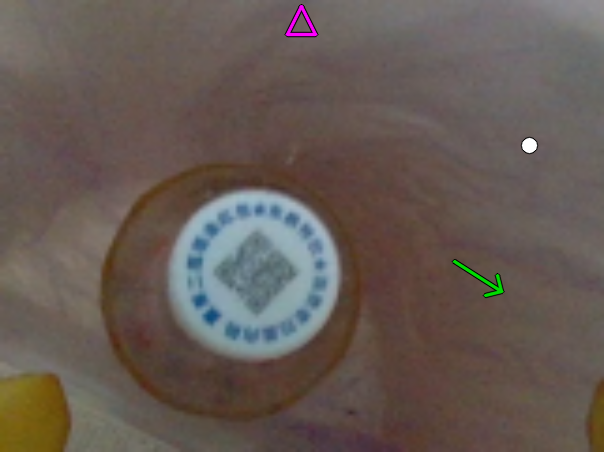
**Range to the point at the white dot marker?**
32.1 centimeters

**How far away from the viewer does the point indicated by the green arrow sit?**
30.2 centimeters

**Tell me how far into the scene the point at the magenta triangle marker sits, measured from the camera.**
28.9 centimeters

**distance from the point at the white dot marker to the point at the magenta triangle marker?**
15.8 centimeters

